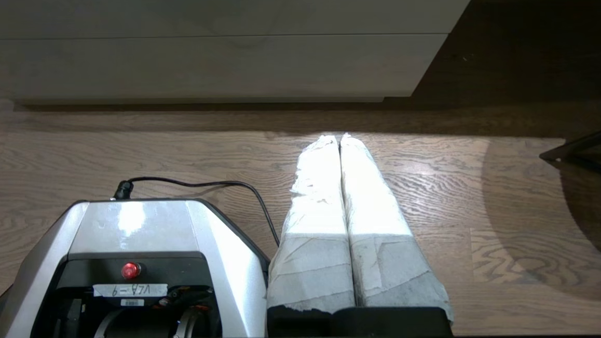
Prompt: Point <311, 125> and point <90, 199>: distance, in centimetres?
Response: about 59 cm

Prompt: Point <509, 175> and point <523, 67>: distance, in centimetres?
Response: about 30 cm

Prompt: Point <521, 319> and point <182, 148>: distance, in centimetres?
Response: about 90 cm

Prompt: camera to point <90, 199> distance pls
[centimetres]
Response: about 87 cm

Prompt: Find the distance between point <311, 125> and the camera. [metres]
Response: about 0.87 m

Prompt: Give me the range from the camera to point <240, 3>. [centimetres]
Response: about 48 cm

